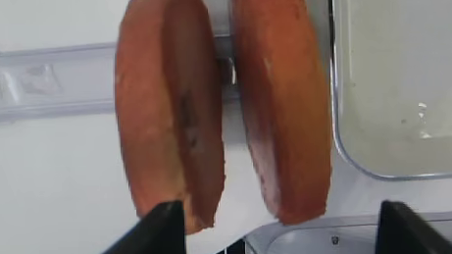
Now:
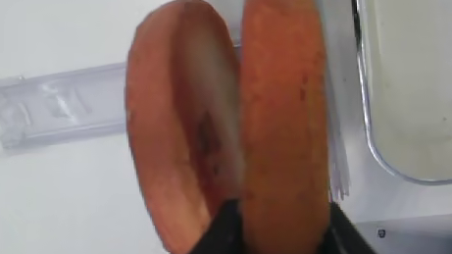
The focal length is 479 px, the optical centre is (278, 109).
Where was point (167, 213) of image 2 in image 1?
[146, 176]
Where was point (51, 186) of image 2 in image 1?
[14, 163]
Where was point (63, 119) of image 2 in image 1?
[34, 95]
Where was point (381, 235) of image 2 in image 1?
[335, 242]
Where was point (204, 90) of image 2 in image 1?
[188, 67]
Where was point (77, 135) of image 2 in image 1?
[48, 113]
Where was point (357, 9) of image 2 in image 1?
[332, 10]
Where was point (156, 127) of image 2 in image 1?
[144, 92]
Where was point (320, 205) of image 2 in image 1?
moved
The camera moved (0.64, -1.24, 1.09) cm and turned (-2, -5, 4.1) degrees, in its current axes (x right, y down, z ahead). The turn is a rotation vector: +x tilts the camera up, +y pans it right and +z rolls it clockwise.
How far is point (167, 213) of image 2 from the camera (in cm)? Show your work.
Match in image 1: (146, 176)
Lens distortion: small
With the camera's turn undone = (146, 176) rotated by (2, 5, -4.1) degrees = (195, 165)
Shift in y = 165 - 213 = -48 px
Pixels from centre = 165 - 109 = 56 px
Depth = (focal length * move down - pixels from centre * move ahead) / shift = (479 * (-1.24) - 56 * 1.09) / (-48) = (-593.96 - 61.04) / (-48) = -655 / (-48) = 13.6 cm
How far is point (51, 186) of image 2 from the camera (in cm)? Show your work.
Match in image 1: (14, 163)
Lens distortion: small
With the camera's turn undone = (14, 163) rotated by (2, 5, -4.1) degrees = (71, 161)
Shift in y = 161 - 186 = -25 px
Pixels from centre = 161 - 109 = 52 px
Depth = (focal length * move down - pixels from centre * move ahead) / shift = (479 * (-1.24) - 52 * 1.09) / (-25) = (-593.96 - 56.68) / (-25) = -650.64 / (-25) = 26.0 cm
